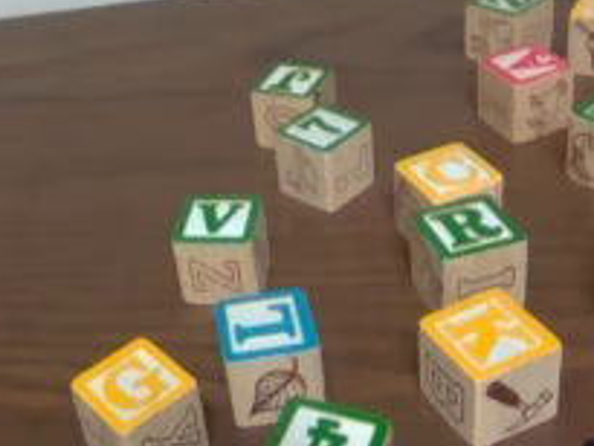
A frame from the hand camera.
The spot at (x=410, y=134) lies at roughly 45 centimeters from the camera.
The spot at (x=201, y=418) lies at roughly 30 centimeters from the camera.
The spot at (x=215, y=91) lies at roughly 50 centimeters from the camera.
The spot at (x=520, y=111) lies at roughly 43 centimeters from the camera.
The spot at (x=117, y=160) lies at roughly 45 centimeters from the camera.
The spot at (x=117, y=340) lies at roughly 35 centimeters from the camera.
